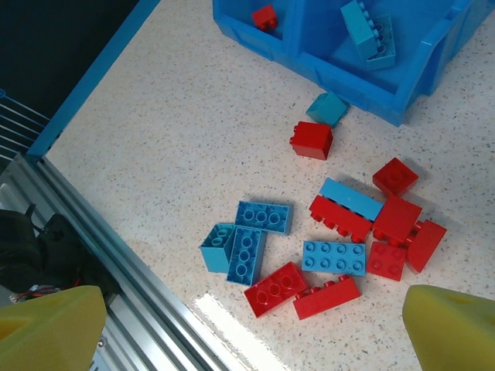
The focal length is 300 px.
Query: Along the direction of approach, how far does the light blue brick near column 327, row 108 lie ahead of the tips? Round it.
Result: ~30 centimetres.
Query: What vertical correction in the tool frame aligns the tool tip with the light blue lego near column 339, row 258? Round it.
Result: Down by 13 centimetres.
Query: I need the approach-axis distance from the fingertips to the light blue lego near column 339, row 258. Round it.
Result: ~18 centimetres.
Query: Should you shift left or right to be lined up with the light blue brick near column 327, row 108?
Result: Right.
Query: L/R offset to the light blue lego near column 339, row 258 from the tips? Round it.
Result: Right by 9 centimetres.
